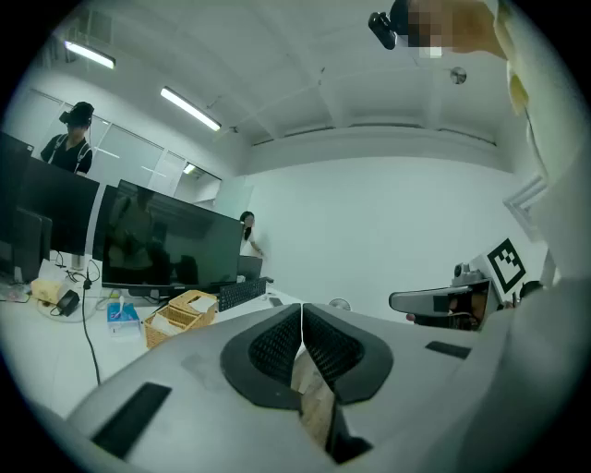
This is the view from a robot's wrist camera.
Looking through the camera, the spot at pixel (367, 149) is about 169.8 cm away.
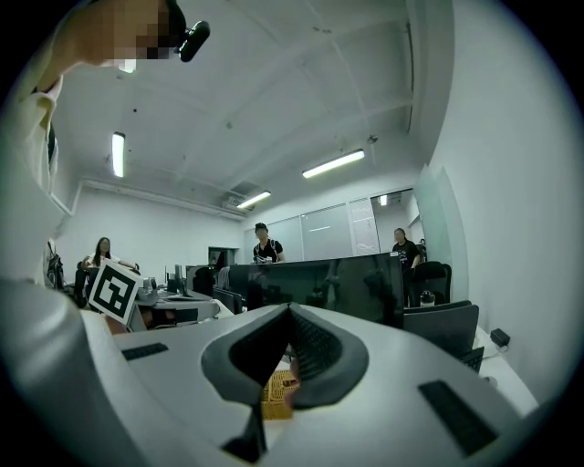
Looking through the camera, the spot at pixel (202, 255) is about 363.9 cm away.
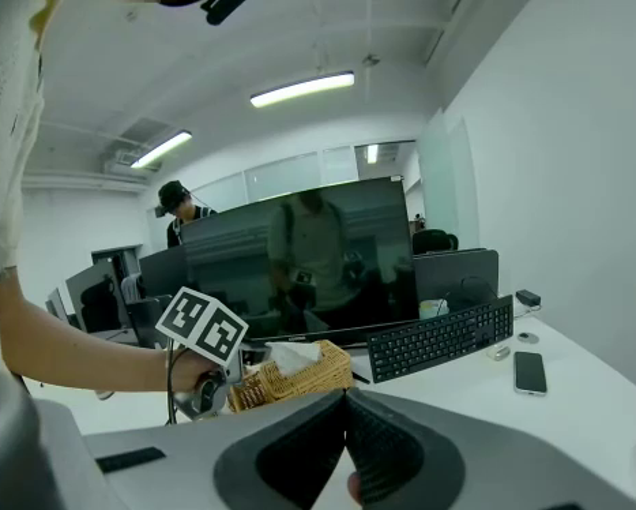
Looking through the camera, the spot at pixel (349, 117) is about 261.6 cm away.
